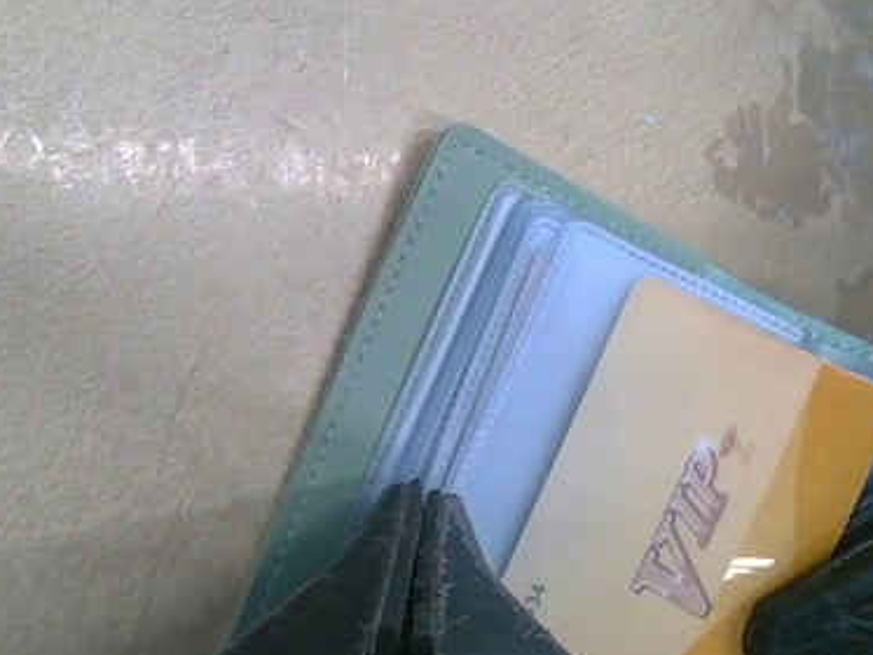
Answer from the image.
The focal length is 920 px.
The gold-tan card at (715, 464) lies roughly 5.3cm from the fingertips.
